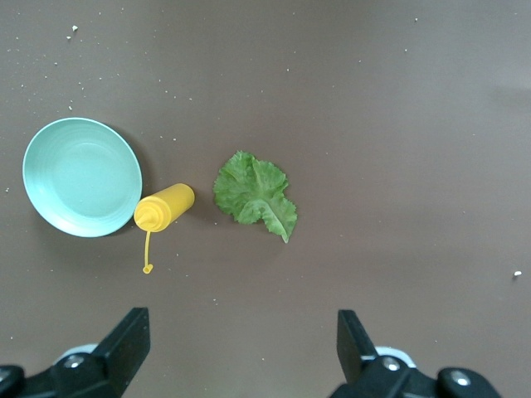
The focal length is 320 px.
**Question:** Which is closest to the pincers, the yellow squeeze bottle or the green lettuce leaf?
**Answer:** The yellow squeeze bottle.

